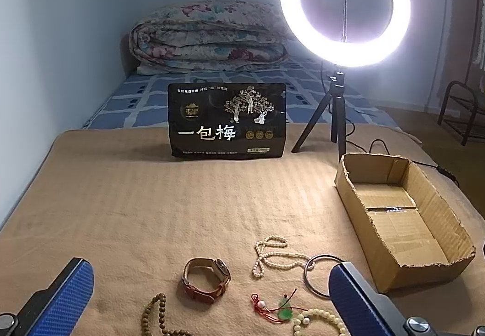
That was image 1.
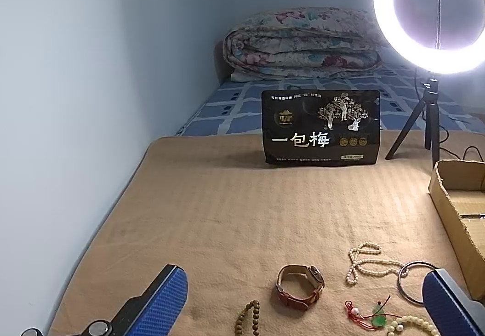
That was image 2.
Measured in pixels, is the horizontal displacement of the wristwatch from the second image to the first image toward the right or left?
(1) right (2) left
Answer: 2
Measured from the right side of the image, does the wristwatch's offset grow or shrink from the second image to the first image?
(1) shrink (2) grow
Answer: 2
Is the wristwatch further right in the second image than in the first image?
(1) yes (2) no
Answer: 1
